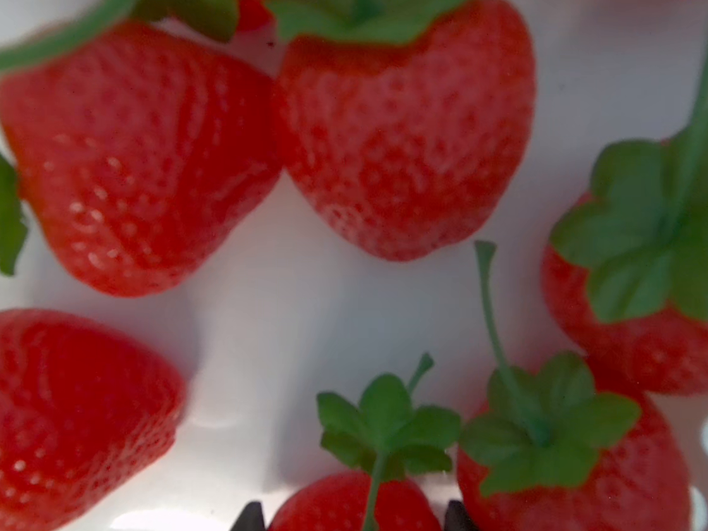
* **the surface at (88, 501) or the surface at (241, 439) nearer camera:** the surface at (88, 501)
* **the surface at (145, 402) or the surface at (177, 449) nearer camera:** the surface at (145, 402)
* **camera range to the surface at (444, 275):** 0.092 metres
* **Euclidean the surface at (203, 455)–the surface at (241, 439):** 0.010 metres
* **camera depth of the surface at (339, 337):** 0.094 metres
